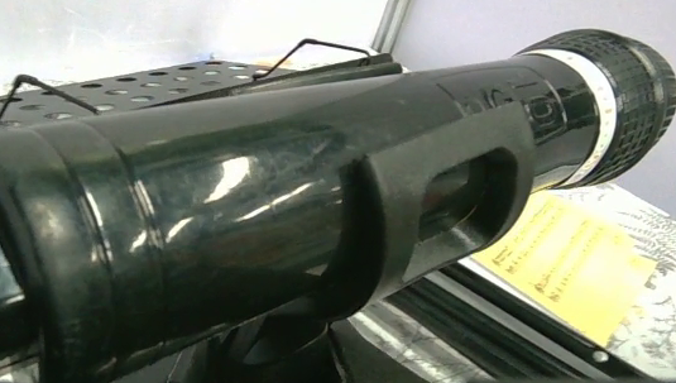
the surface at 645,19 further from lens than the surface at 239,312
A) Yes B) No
A
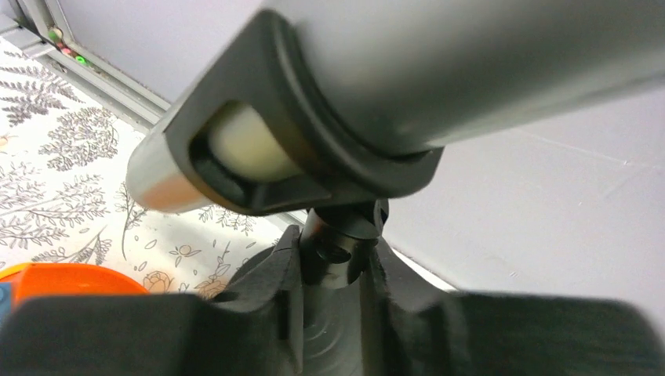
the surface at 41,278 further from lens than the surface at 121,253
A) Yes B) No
B
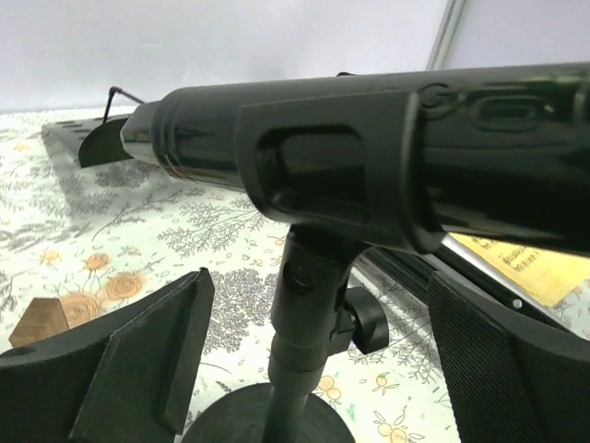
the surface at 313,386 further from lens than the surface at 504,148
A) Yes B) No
A
